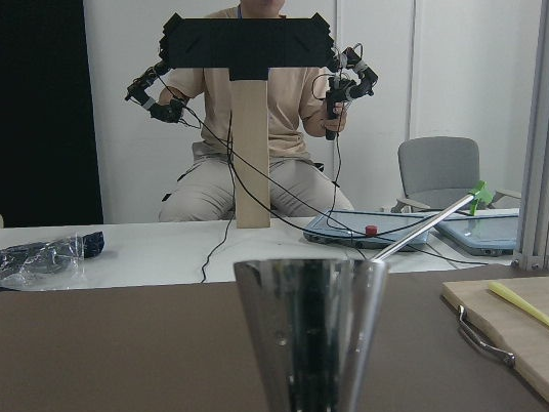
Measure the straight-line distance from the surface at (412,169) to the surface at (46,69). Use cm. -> 177.3 centimetres
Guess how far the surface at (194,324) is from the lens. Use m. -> 0.575 metres
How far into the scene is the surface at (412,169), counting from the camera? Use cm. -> 219.9 centimetres
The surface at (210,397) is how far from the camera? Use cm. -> 44.2 centimetres
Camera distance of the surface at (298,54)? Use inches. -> 47.5 inches
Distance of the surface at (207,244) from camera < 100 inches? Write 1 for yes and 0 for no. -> 1
